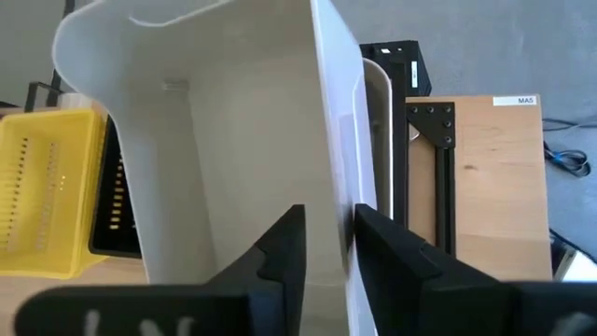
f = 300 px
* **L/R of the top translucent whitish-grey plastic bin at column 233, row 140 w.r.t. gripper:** left
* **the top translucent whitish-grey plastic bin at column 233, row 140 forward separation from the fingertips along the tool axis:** 10 centimeters
